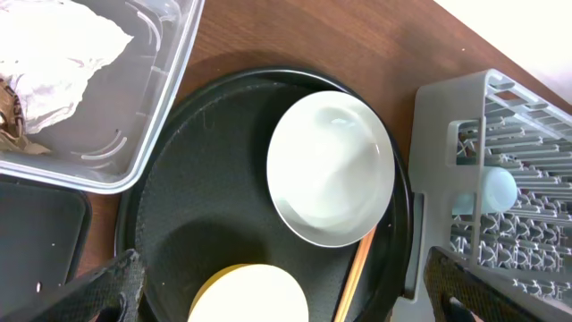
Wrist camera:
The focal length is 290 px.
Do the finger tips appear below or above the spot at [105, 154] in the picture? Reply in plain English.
In the picture, the finger tips are below the spot at [105, 154].

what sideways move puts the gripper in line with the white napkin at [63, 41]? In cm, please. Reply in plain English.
To be in line with the white napkin at [63, 41], the fingertips should slide 17.4 centimeters left.

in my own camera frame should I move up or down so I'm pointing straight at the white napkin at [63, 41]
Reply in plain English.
As shown by the wrist cam, the gripper reaches the white napkin at [63, 41] in aim by moving up.

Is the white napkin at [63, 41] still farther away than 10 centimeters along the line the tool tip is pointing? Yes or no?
Yes.

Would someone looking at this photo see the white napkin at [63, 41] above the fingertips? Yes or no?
Yes.

